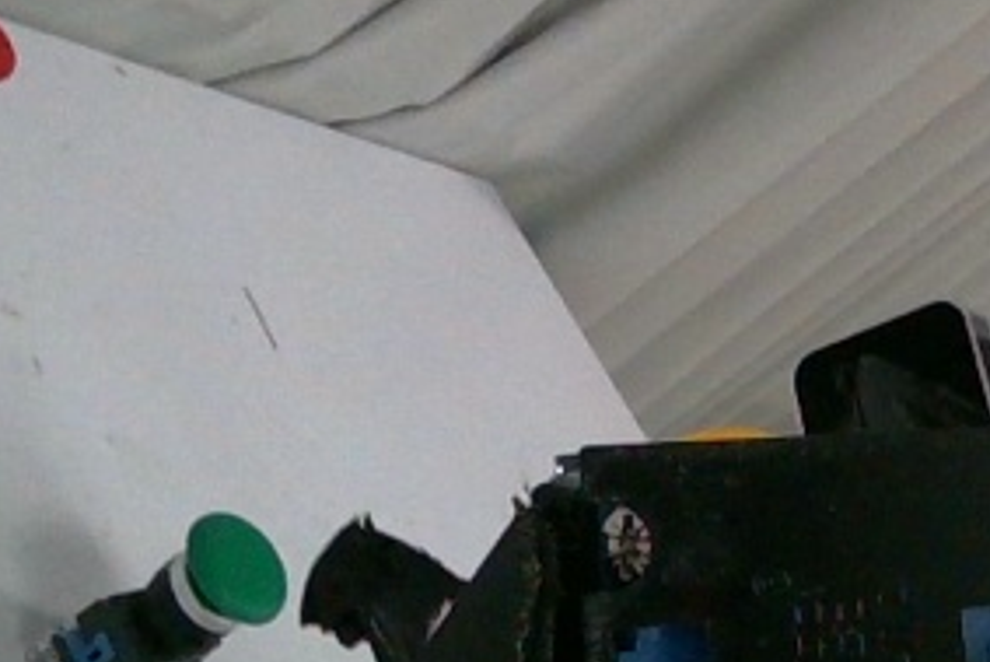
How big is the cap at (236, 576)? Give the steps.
Real size ≈ 3.5 cm
Endpoints: (236, 516), (236, 621)
Size in the image = 621 − 516 = 105 px
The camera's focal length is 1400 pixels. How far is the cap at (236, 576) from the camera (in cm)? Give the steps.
Depth = focal length × real size / size in the image = 1400 × 3.5 / 105 = 46.7 cm
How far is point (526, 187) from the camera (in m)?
1.057
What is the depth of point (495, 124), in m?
0.946
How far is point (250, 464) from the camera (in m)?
0.604
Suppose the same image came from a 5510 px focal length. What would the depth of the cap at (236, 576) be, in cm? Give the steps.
Depth = focal length × real size / size in the image = 5510 × 3.5 / 105 = 183.7 cm
